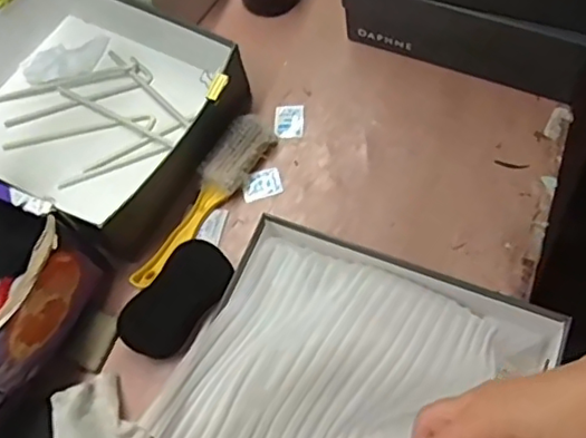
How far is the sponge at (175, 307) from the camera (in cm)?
67.2
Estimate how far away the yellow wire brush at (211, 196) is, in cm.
72.9
